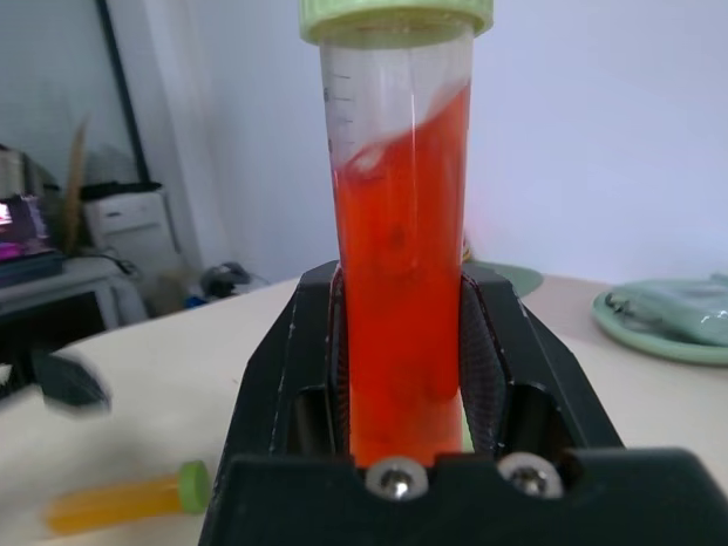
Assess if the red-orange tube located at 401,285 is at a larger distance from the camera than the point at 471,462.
yes
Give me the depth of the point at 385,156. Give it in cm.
7.5 cm
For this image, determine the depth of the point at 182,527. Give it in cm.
30.6 cm
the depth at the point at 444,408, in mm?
94 mm
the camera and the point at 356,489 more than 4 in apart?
no
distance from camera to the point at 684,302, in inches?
17.2 in
